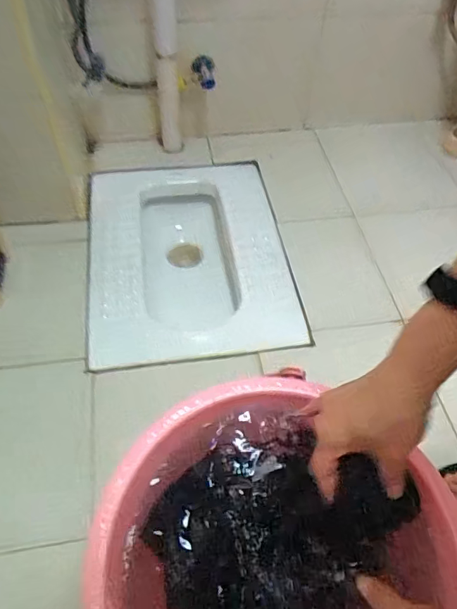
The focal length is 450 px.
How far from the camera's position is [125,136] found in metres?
1.21

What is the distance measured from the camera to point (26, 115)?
40.29 inches

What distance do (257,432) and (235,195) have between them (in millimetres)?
851

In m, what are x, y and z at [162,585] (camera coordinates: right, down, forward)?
(-0.058, 0.248, 0.400)

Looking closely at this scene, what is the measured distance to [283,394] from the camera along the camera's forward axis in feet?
1.57

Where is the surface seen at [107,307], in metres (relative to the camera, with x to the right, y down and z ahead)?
(-0.243, 0.007, 0.918)

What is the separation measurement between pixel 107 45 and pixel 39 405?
82.2 cm

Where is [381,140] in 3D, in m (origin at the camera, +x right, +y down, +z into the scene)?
(0.435, -0.467, 1.293)

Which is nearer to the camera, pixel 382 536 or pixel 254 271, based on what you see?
pixel 382 536

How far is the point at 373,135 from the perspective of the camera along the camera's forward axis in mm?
1285

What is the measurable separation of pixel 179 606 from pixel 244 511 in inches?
3.73

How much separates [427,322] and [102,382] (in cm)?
64.6

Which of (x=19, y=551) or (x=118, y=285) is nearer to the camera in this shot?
(x=19, y=551)

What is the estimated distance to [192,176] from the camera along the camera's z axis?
46.80 inches

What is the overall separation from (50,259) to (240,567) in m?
0.80

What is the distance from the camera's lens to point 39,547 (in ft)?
2.13

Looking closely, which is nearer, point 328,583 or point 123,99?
point 328,583

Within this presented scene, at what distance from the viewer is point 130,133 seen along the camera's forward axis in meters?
1.21

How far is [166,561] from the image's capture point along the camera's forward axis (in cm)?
41.1

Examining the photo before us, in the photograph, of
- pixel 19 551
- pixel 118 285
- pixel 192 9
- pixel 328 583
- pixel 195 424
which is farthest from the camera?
pixel 192 9

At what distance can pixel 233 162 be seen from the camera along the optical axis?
1.21 m

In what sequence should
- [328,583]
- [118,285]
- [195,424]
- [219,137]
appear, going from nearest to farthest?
[328,583], [195,424], [118,285], [219,137]

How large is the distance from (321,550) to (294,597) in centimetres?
4.5
